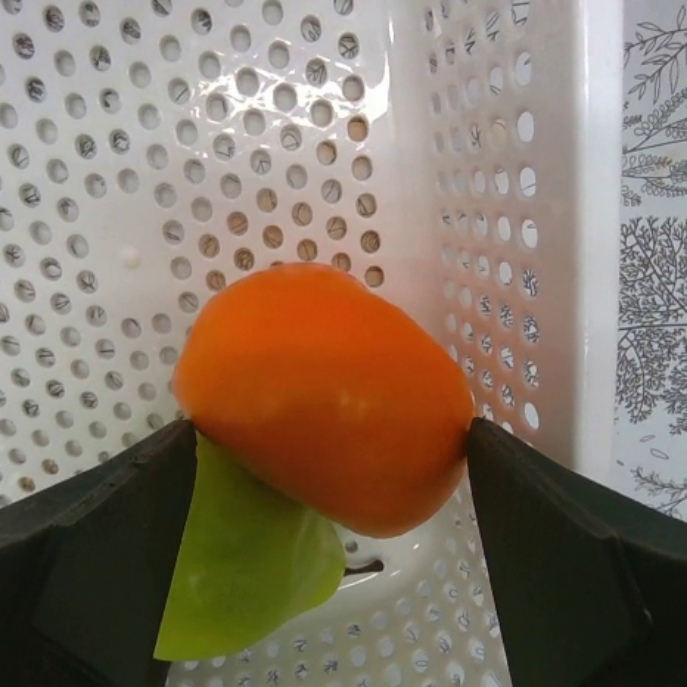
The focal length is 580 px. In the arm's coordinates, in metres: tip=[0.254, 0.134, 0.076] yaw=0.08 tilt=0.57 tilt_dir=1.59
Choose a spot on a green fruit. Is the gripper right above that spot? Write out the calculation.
Green fruit: pixel (263, 559)
Going straight down, the gripper lands at: (331, 434)
Offset right in the picture ≈ -0.019 m
Offset up in the picture ≈ -0.038 m
Picture right, in the arm's axes = (cos(yaw), sin(yaw)) = (cos(0.08), sin(0.08)) = (0.997, 0.080)
Picture up, in the arm's axes = (-sin(yaw), cos(yaw)) = (-0.080, 0.997)
Move = offset right * picture right + offset up * picture up = -0.019 * (0.997, 0.080) + (-0.038) * (-0.080, 0.997) = (-0.016, -0.039) m
Target = tip + move = (0.254, 0.134) + (-0.016, -0.039) = (0.238, 0.095) m
Length of the move = sqrt((-0.016)^2 + (-0.039)^2) = 0.042 m
Lined up (within 0.02 m)? 0.042 >= 0.02, so no
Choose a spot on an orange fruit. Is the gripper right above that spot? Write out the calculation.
Orange fruit: pixel (304, 372)
Going straight down, the gripper lands at: (331, 434)
Offset right in the picture ≈ -0.006 m
Offset up in the picture ≈ 0.022 m
Picture right, in the arm's axes = (cos(yaw), sin(yaw)) = (cos(0.08), sin(0.08)) = (0.997, 0.080)
Picture up, in the arm's axes = (-sin(yaw), cos(yaw)) = (-0.080, 0.997)
Move = offset right * picture right + offset up * picture up = -0.006 * (0.997, 0.080) + 0.022 * (-0.080, 0.997) = (-0.008, 0.021) m
Target = tip + move = (0.254, 0.134) + (-0.008, 0.021) = (0.246, 0.155) m
Length of the move = sqrt((-0.008)^2 + 0.021^2) = 0.022 m
Lined up (within 0.02 m)? 0.022 >= 0.02, so no
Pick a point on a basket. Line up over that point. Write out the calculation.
Basket: pixel (86, 165)
Going straight down, the gripper lands at: (331, 434)
Offset right in the picture ≈ -0.075 m
Offset up in the picture ≈ 0.067 m
Picture right, in the arm's axes = (cos(yaw), sin(yaw)) = (cos(0.08), sin(0.08)) = (0.997, 0.080)
Picture up, in the arm's axes = (-sin(yaw), cos(yaw)) = (-0.080, 0.997)
Move = offset right * picture right + offset up * picture up = -0.075 * (0.997, 0.080) + 0.067 * (-0.080, 0.997) = (-0.080, 0.061) m
Target = tip + move = (0.254, 0.134) + (-0.080, 0.061) = (0.174, 0.195) m
Length of the move = sqrt((-0.080)^2 + 0.061^2) = 0.101 m
Lined up already (within 0.02 m)? 0.101 >= 0.02, so no
